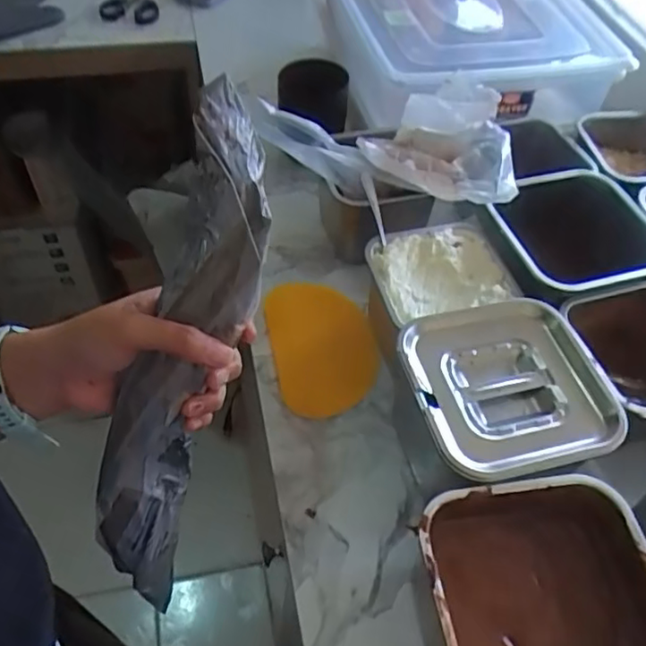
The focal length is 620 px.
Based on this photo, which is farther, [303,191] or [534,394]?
[303,191]

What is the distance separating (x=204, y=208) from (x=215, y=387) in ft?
0.352

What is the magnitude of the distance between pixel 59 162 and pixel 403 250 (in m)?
0.845

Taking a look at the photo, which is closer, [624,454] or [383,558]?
[383,558]

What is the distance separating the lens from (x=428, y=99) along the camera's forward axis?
52.4 centimetres

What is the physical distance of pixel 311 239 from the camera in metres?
0.674

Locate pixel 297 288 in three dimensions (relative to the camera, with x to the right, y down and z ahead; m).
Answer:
(-0.026, -0.035, 0.624)

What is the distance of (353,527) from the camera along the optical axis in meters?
0.488

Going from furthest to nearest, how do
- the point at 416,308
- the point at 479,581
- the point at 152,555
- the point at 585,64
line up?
1. the point at 585,64
2. the point at 416,308
3. the point at 152,555
4. the point at 479,581

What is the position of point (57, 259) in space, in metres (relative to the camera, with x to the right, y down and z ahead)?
(-0.551, -0.131, 1.272)

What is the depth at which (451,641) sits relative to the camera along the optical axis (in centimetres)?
34.3

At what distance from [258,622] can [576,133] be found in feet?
3.761

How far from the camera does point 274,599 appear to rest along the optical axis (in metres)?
1.143

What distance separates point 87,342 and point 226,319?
83mm

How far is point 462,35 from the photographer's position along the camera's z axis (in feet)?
2.288

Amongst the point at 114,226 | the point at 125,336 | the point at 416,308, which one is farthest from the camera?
the point at 114,226

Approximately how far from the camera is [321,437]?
536 millimetres

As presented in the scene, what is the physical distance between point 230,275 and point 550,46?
512mm

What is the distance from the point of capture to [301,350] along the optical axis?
644 mm

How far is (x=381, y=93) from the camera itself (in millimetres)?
685

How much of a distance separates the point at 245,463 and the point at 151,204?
0.627m

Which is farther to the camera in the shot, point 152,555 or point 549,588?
point 152,555

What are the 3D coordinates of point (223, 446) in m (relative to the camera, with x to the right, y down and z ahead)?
(-0.223, 0.275, 1.370)
